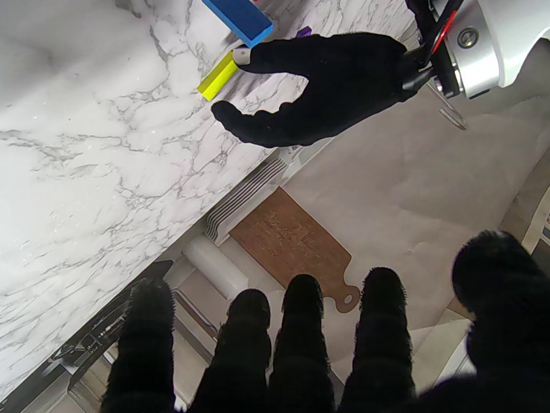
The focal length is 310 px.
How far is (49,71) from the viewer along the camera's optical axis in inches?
6.13

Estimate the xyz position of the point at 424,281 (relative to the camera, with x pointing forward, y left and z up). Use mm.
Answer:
(713, -352, -178)

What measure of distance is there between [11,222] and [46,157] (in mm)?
59

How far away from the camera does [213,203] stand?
652mm

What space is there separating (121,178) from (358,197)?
22.92 inches

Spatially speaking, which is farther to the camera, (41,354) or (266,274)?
(266,274)

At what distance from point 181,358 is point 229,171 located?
15.40 inches

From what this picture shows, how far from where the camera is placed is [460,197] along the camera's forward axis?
783 millimetres

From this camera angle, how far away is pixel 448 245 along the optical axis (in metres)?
0.744

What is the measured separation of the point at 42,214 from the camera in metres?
0.236

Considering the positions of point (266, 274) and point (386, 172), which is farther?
point (386, 172)

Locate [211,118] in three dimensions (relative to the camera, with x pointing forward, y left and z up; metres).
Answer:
(0.339, 0.066, 0.093)

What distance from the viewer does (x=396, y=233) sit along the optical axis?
74.1 cm

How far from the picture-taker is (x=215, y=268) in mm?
694

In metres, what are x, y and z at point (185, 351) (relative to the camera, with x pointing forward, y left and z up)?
(0.643, 0.179, -0.295)

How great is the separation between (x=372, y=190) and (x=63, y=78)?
69.3 cm

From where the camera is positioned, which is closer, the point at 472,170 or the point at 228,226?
the point at 228,226

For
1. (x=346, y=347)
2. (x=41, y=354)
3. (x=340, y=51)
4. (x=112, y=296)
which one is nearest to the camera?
(x=340, y=51)

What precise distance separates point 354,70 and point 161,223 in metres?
0.362

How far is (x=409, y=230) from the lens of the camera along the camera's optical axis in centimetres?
74.4

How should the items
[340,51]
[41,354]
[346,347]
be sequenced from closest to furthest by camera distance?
[340,51] < [41,354] < [346,347]

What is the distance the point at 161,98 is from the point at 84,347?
1.930ft

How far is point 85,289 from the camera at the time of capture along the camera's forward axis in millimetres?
438
